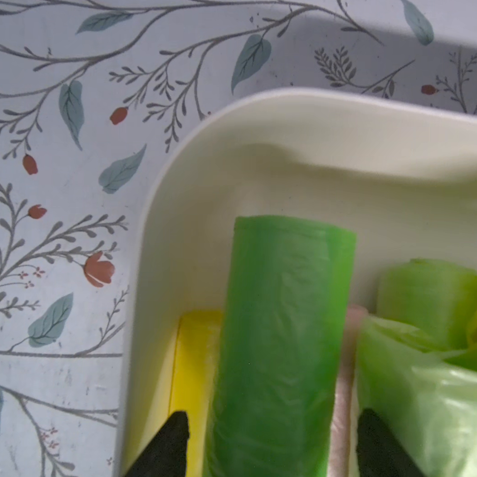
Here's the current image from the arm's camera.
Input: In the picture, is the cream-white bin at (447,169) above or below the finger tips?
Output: Above
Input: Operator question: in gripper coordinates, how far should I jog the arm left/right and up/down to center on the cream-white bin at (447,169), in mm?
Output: Right: 77 mm, up: 59 mm
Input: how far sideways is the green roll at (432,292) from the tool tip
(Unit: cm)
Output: Right: 6.6 cm
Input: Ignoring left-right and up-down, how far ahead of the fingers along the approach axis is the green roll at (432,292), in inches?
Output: 1.6 in
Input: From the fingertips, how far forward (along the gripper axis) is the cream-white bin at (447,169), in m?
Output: 0.071 m
